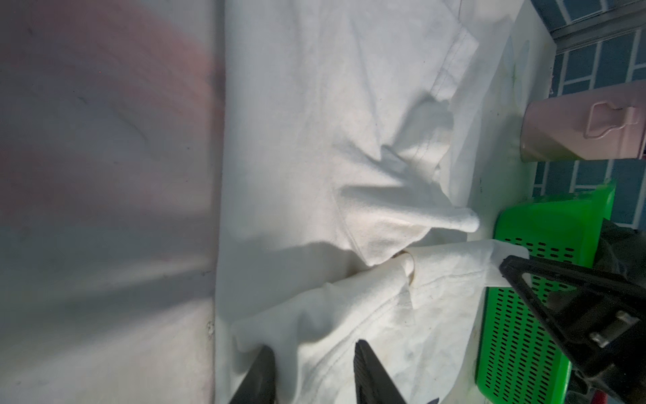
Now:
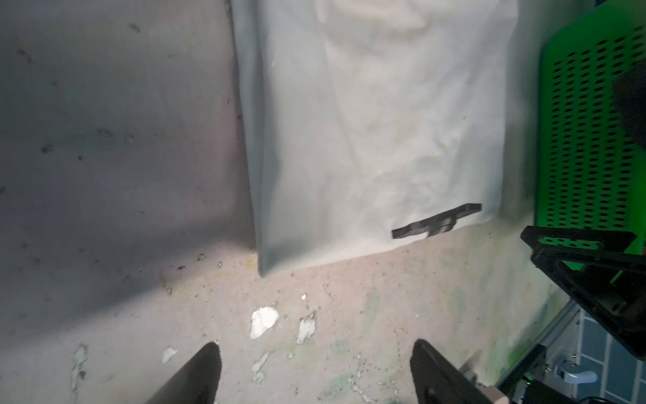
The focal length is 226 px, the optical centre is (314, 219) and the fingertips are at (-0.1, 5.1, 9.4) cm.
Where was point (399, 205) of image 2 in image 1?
out of view
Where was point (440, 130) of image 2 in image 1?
[409, 344]
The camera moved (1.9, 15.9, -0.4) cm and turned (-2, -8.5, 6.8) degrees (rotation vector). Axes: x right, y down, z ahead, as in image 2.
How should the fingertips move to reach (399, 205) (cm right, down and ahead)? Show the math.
In image 1: out of view, so can't triangulate
Depth by eye ≈ 17.6 cm
Right of the camera = (x - centre x) * depth / focal length = (399 - 314) * 17.6 / 226 = 6.6 cm
Down from the camera = (y - centre y) * depth / focal length = (205 - 219) * 17.6 / 226 = -1.1 cm
Offset = (right, down, depth) - fingertips = (6.6, -1.1, 17.6) - (-0.1, 5.1, 9.4) = (6.7, -6.2, 8.2) cm
Between the fingers? no
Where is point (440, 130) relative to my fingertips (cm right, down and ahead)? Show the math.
In image 1: (409, 344)
Lens distortion: small
Without the rotation = (409, 344) rotated by (2, 8.5, -6.8) degrees = (464, 329)
Shift in y = 329 - 130 = 199 px
Pixels from centre = 329 - 219 = 110 px
Depth = (focal length * move down - pixels from centre * move ahead) / shift = (226 * 15.9 - 110 * (-0.4)) / 199 = (3593.4 - (-44)) / 199 = 3637.4 / 199 = 18.3 cm
Right of the camera ≈ 10.3 cm
Down from the camera ≈ -6.8 cm
Offset = (right, down, depth) - fingertips = (10.3, -6.8, 18.3) - (-0.1, 5.1, 9.4) = (10.4, -11.9, 8.9) cm
Between the fingers? no
